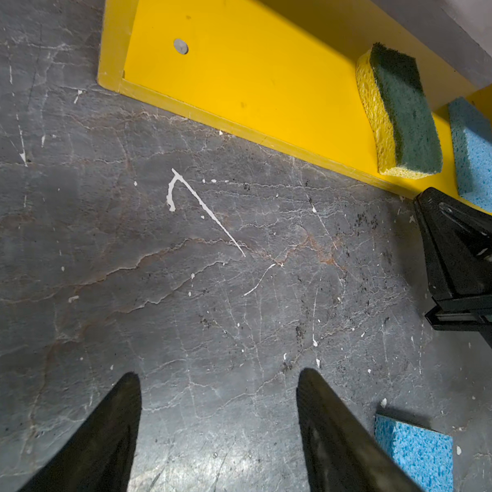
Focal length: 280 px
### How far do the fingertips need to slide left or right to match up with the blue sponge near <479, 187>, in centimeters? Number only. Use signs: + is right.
29.4

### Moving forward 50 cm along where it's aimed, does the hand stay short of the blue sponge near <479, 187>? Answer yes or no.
no

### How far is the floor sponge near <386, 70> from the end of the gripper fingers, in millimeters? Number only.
280

